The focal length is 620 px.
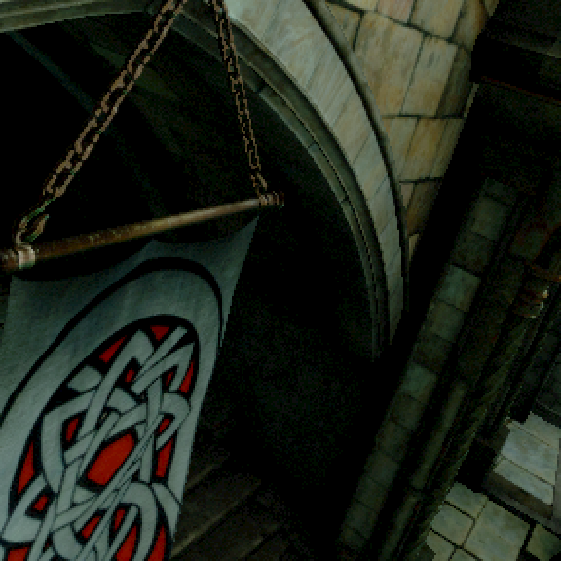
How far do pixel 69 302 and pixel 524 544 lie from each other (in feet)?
33.0

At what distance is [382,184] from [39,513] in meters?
3.36

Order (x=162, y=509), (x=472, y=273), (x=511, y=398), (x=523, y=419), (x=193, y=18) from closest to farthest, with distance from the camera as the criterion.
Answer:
(x=193, y=18) < (x=162, y=509) < (x=472, y=273) < (x=511, y=398) < (x=523, y=419)

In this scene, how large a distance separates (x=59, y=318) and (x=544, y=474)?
12142mm

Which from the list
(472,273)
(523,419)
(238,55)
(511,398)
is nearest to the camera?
(238,55)

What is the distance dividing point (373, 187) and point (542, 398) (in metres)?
11.6

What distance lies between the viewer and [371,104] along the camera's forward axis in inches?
160

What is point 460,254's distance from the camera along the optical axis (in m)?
6.27

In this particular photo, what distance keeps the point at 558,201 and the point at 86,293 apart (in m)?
4.71

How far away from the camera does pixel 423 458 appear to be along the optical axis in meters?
6.98

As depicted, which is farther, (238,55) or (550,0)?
(550,0)

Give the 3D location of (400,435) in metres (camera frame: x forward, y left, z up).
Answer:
(7.08, -1.39, -1.76)

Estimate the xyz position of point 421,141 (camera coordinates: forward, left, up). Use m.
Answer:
(5.63, -1.32, 1.28)

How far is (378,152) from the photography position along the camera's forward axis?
4.67 metres

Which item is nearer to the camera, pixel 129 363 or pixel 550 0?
pixel 129 363

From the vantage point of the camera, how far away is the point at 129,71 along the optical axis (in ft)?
7.34

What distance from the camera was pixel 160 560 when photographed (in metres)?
4.39

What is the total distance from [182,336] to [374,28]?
2.36 metres

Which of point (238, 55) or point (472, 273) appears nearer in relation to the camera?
point (238, 55)

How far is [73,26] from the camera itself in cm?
525

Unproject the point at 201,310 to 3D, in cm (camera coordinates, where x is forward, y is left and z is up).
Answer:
(343, 42, -16)

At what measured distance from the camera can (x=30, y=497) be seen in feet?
9.42

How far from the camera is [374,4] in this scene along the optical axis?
390 cm
